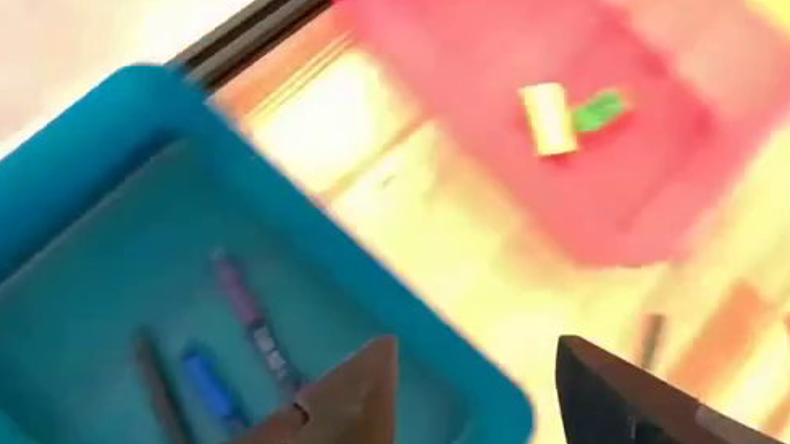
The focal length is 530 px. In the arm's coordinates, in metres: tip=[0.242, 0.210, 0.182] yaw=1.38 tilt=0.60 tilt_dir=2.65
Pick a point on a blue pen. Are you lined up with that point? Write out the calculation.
Blue pen: at (214, 389)
Going straight down, the gripper lands at: (390, 378)
Gap right in the picture: about -0.094 m
Gap up in the picture: about -0.006 m
Picture right, in the arm's axes = (cos(yaw), sin(yaw)) = (cos(1.38), sin(1.38)) = (0.190, 0.982)
Picture up, in the arm's axes = (-sin(yaw), cos(yaw)) = (-0.982, 0.190)
Move = gap right * picture right + gap up * picture up = -0.094 * (0.190, 0.982) + (-0.006) * (-0.982, 0.190) = (-0.012, -0.093) m
Target = tip + move = (0.242, 0.210) + (-0.012, -0.093) = (0.230, 0.117) m
Distance to move = sqrt((-0.012)^2 + (-0.093)^2) = 0.094 m
Lined up (within 0.02 m)? 0.094 >= 0.02, so no
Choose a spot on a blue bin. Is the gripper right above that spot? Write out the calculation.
Blue bin: at (67, 247)
Going straight down, the gripper lands at: (390, 378)
Gap right in the picture: about -0.175 m
Gap up in the picture: about 0.068 m
Picture right, in the arm's axes = (cos(yaw), sin(yaw)) = (cos(1.38), sin(1.38)) = (0.190, 0.982)
Picture up, in the arm's axes = (-sin(yaw), cos(yaw)) = (-0.982, 0.190)
Move = gap right * picture right + gap up * picture up = -0.175 * (0.190, 0.982) + 0.068 * (-0.982, 0.190) = (-0.100, -0.159) m
Target = tip + move = (0.242, 0.210) + (-0.100, -0.159) = (0.142, 0.051) m
Distance to move = sqrt((-0.100)^2 + (-0.159)^2) = 0.188 m
Lined up (within 0.02 m)? 0.188 >= 0.02, so no
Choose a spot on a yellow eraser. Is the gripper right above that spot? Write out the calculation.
Yellow eraser: at (543, 97)
Going straight down, the gripper lands at: (390, 378)
Gap right in the picture: about 0.098 m
Gap up in the picture: about 0.183 m
Picture right, in the arm's axes = (cos(yaw), sin(yaw)) = (cos(1.38), sin(1.38)) = (0.190, 0.982)
Picture up, in the arm's axes = (-sin(yaw), cos(yaw)) = (-0.982, 0.190)
Move = gap right * picture right + gap up * picture up = 0.098 * (0.190, 0.982) + 0.183 * (-0.982, 0.190) = (-0.161, 0.131) m
Target = tip + move = (0.242, 0.210) + (-0.161, 0.131) = (0.081, 0.341) m
Distance to move = sqrt((-0.161)^2 + 0.131^2) = 0.208 m
Lined up (within 0.02 m)? 0.208 >= 0.02, so no
